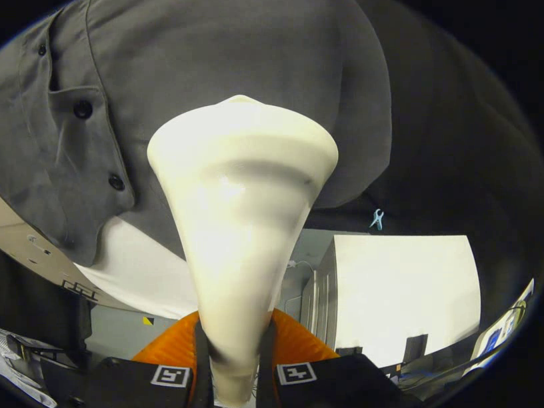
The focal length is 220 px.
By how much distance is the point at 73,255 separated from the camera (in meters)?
0.20

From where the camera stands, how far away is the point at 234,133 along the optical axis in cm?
9.8

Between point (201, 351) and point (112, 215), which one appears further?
point (112, 215)

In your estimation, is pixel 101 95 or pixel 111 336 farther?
pixel 111 336

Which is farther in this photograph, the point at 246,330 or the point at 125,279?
the point at 125,279

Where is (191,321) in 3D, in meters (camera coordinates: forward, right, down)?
(0.105, -0.045, 0.079)

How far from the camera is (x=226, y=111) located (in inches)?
3.85

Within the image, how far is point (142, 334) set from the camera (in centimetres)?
92.6

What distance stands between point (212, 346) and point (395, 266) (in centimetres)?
55.4

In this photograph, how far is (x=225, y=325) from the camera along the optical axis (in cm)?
9.0

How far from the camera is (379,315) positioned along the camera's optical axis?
420mm

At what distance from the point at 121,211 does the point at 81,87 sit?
12.8 centimetres

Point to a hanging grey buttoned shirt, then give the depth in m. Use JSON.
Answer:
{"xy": [203, 61], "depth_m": 0.090}

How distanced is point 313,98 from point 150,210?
153mm

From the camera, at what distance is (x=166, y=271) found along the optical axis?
0.746ft

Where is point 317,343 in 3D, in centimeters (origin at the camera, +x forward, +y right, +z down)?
(8.6, 2.6, 7.7)

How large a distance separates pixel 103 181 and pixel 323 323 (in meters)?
0.58

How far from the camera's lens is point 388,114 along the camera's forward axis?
0.16m
